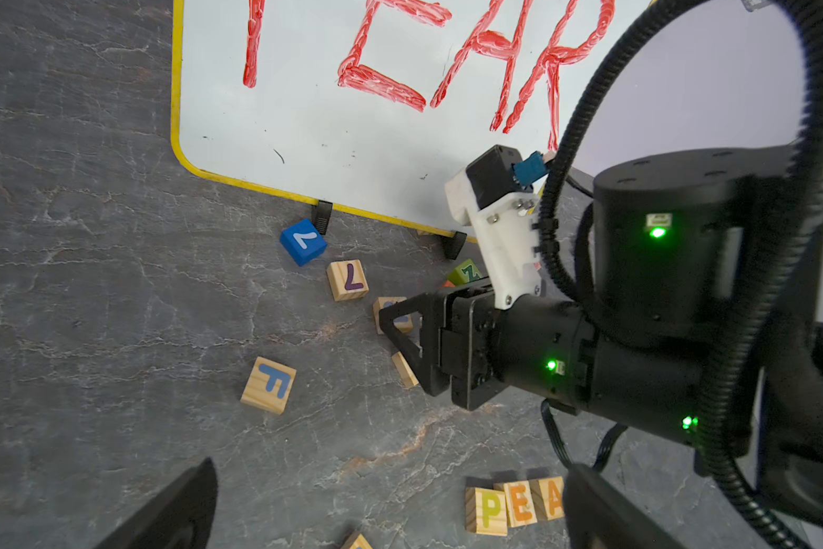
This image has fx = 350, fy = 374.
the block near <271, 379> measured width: 0.030 m
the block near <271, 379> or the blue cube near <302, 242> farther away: the blue cube
